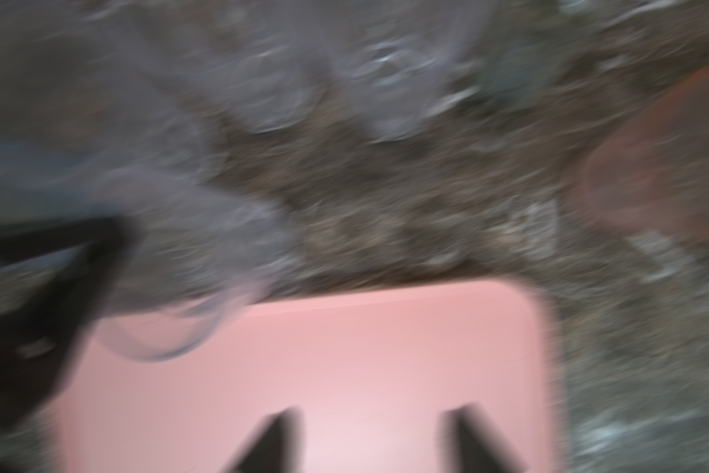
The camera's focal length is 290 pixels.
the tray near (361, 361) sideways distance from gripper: left: 0.5cm
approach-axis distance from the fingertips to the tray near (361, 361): 10.1cm
